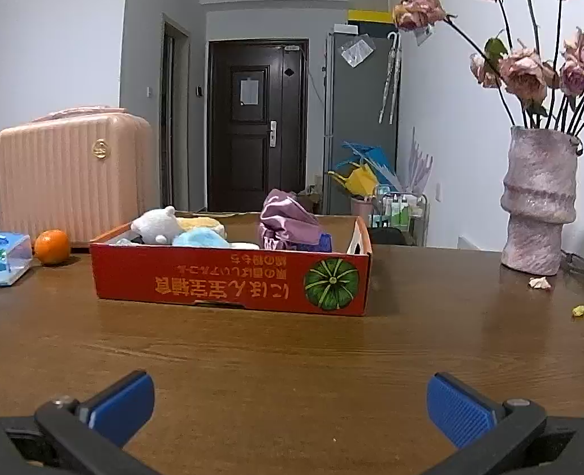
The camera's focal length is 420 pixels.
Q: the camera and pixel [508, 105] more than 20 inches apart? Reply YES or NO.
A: YES
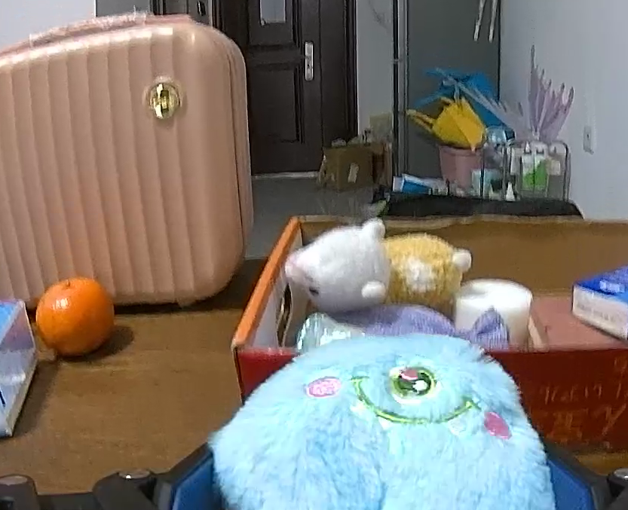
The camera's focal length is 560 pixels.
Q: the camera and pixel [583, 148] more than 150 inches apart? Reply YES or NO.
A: NO
